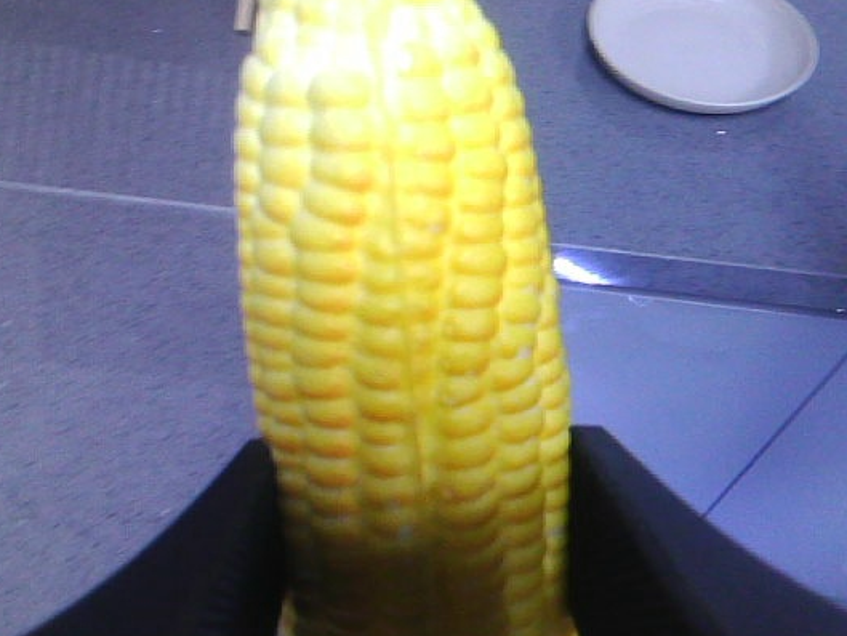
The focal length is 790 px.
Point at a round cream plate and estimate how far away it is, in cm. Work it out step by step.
Pixel: (703, 40)
Edges: (586, 28), (819, 54)
Apparent size = sqrt((819 - 586)**2 + (54 - 28)**2) = 234 px
Physical size ~ 21.4 cm
Depth = focal length * physical size / apparent size = 790 * 21.4 / 234 = 72.2 cm
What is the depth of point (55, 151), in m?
0.607
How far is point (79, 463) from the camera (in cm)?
56.6
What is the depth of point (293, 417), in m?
0.097
